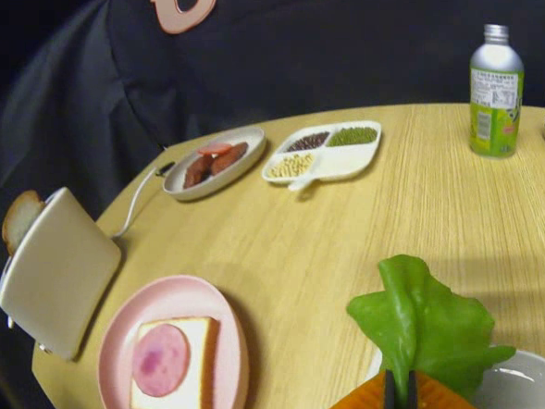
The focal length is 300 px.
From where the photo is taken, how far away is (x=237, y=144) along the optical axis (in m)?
0.590

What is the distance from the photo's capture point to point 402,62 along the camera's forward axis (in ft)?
1.742

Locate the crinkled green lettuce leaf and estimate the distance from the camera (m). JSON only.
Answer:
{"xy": [424, 322], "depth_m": 0.123}

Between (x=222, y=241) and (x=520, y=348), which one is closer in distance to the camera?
(x=520, y=348)

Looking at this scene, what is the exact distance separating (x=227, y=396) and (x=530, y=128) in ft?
1.767

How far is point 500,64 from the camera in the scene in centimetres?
22.2

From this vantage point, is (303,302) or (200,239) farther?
(200,239)

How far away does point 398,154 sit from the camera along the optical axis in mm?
377

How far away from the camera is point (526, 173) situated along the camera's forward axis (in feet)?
0.848

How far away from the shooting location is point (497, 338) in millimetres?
145

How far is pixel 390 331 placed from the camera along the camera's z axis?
12.7 cm

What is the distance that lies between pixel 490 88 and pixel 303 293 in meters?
0.310

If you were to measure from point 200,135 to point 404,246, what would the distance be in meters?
0.931

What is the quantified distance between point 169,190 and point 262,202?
0.769 feet

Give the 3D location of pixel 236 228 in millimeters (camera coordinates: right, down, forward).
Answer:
(-47, 32, 385)

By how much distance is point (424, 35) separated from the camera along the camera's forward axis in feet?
1.526

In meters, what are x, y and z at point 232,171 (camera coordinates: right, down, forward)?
(-0.065, -0.059, 0.476)

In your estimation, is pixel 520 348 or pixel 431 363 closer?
pixel 431 363
